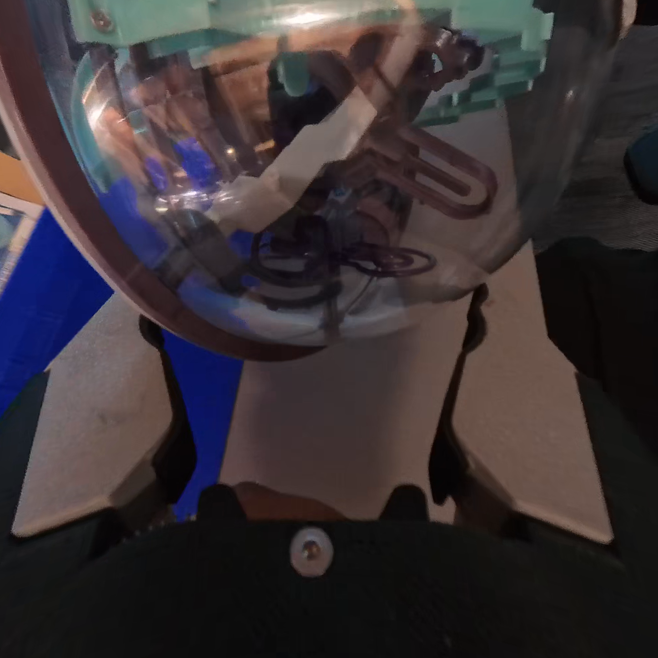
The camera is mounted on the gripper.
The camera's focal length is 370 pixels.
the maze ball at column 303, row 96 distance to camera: 59 mm
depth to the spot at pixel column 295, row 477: 261 mm
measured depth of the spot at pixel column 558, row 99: 73 mm
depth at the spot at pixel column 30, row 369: 326 mm
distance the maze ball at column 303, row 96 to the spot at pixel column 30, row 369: 386 mm
